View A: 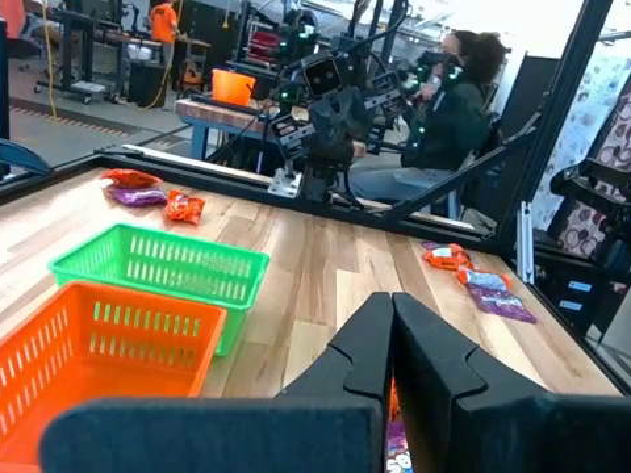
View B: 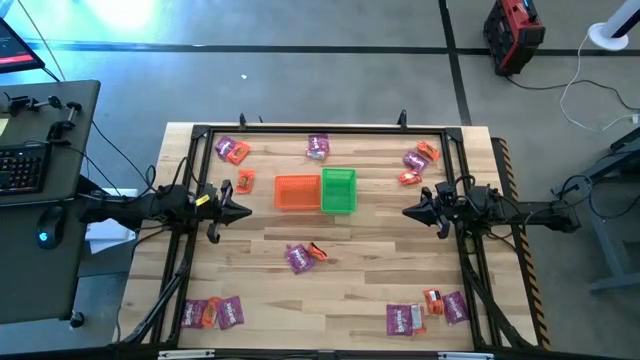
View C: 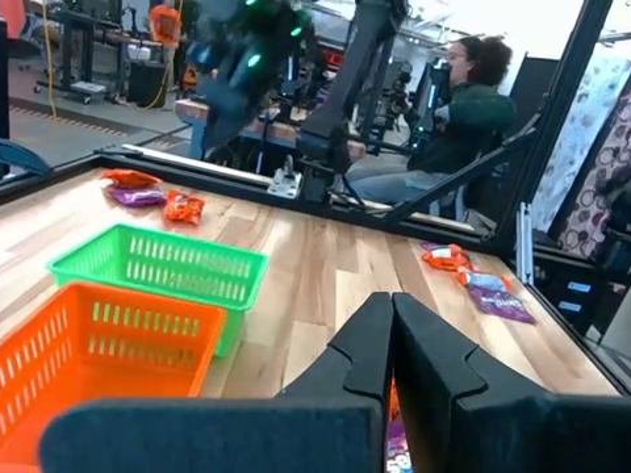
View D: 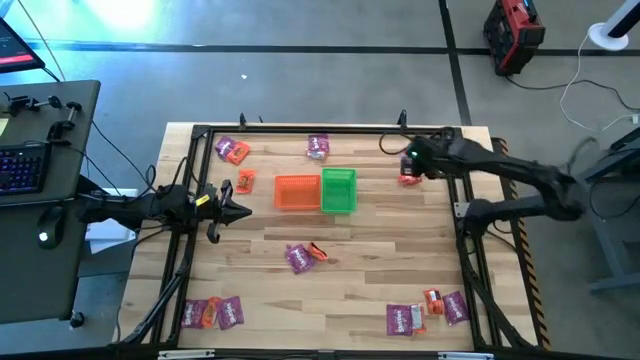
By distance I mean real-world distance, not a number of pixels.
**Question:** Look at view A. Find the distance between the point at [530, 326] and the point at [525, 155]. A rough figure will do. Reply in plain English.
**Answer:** The segment joining the point at [530, 326] and the point at [525, 155] has a length of 33 cm.

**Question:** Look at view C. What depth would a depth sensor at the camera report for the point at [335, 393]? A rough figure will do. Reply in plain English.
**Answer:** The distance between the lens and the point at [335, 393] is 6 cm.

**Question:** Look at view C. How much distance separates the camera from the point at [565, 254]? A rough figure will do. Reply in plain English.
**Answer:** The distance between the lens and the point at [565, 254] is 80 cm.

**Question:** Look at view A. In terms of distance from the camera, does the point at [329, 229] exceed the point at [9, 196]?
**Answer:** Yes

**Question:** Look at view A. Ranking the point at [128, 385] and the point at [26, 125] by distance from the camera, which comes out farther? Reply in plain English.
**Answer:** Of the point at [128, 385] and the point at [26, 125], the more distant from the viewpoint is the point at [26, 125].

